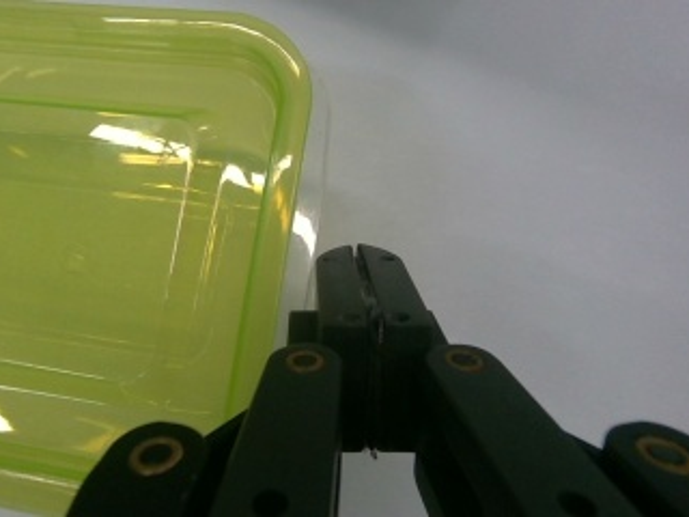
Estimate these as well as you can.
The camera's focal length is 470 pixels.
Relative to the camera, the spot at pixel (24,373) sits at a depth of 13.4 centimetres.
The estimated distance from the spot at pixel (685,378) to the spot at pixel (231,328) is 12.9 centimetres.
The spot at pixel (569,250) lies at a distance from the spot at pixel (408,166) of about 5.5 centimetres.
As far as I can tell, the spot at pixel (685,378) is 13.6 centimetres from the camera.
The spot at pixel (11,214) sits 15.1 centimetres from the camera.
Along the camera's viewing axis, the spot at pixel (408,166) is 15.2 centimetres out.
As far as I can tell, the spot at pixel (569,250) is 14.5 centimetres from the camera.
Straight-line distance, the spot at pixel (11,214) to the spot at pixel (24,373): 5.5 centimetres.
